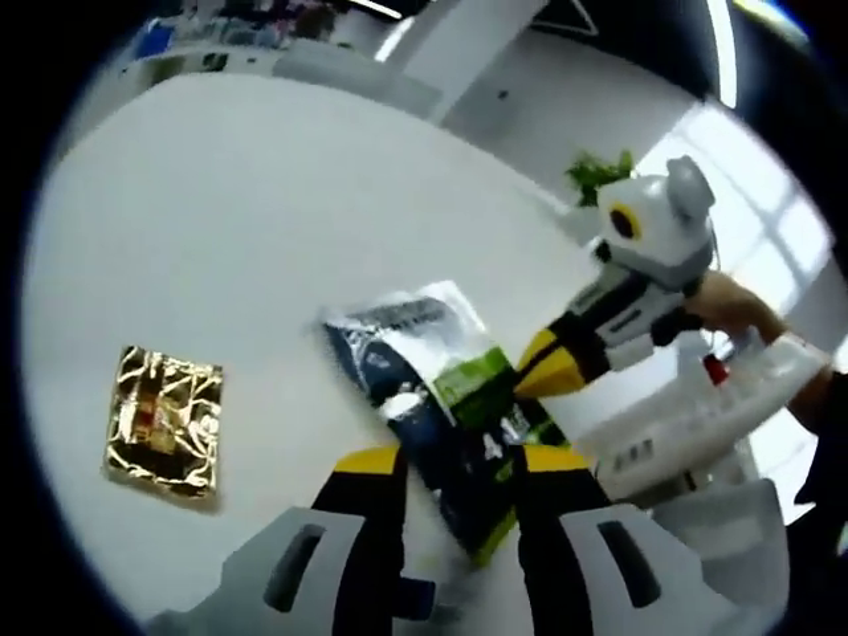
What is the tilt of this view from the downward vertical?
~50 degrees
